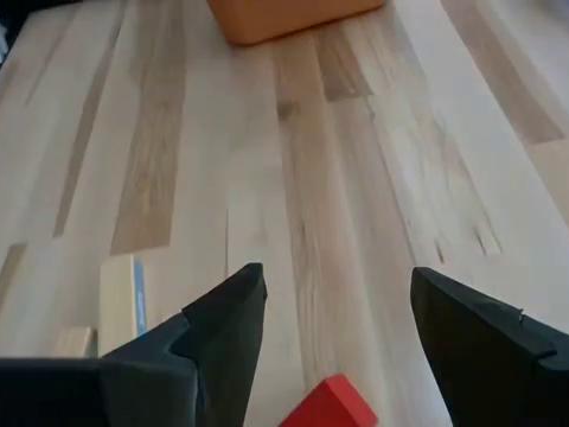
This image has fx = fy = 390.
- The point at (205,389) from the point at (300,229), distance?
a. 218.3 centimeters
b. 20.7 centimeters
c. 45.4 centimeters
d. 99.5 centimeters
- b
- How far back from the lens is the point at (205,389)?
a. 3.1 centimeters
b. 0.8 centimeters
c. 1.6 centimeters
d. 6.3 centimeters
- d
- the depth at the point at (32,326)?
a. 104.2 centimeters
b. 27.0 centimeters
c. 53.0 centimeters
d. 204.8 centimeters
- b
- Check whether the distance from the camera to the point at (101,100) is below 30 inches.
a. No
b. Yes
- b
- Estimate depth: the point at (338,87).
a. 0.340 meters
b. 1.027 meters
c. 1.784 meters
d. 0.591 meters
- a
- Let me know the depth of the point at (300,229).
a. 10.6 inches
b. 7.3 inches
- a
